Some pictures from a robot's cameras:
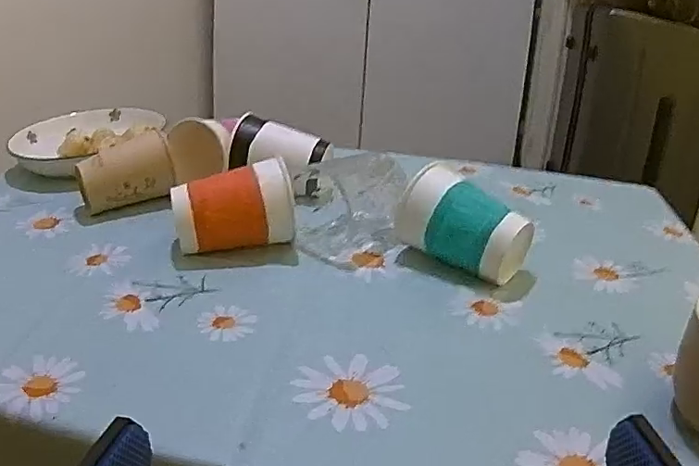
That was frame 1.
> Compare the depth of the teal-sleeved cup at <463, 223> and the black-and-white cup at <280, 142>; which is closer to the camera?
teal-sleeved cup
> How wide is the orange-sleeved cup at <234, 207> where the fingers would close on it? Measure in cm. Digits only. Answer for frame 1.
6.2
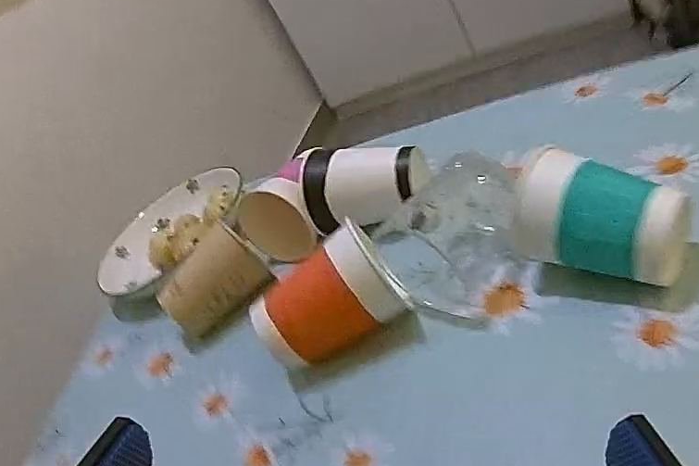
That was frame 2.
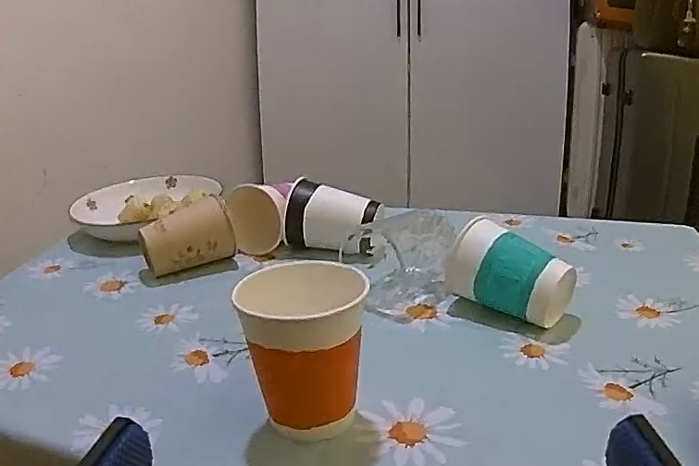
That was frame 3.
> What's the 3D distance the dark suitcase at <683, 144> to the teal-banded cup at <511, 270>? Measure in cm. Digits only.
100.3
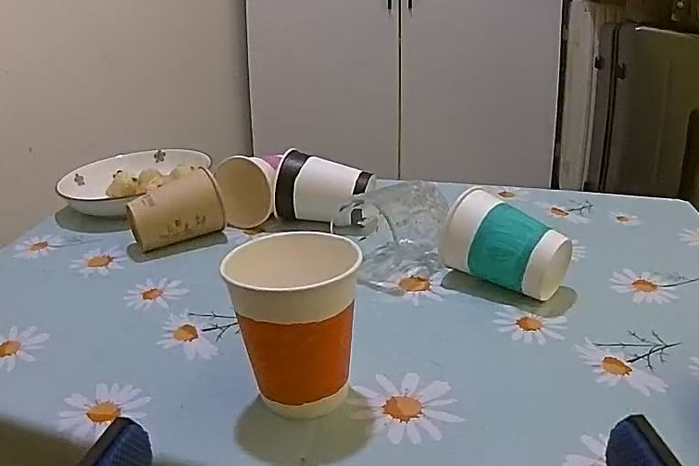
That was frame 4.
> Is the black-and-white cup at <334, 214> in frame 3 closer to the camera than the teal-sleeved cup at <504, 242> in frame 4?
no
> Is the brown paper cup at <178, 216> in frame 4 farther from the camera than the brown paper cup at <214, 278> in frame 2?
yes
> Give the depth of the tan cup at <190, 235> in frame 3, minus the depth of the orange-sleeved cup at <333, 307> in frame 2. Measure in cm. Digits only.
17.9
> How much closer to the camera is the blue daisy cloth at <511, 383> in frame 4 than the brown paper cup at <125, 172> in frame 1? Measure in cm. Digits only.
13.3
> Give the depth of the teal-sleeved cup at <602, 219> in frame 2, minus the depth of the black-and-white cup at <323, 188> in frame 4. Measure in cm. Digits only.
-26.9
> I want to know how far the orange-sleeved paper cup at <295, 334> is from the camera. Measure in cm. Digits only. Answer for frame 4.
28.9
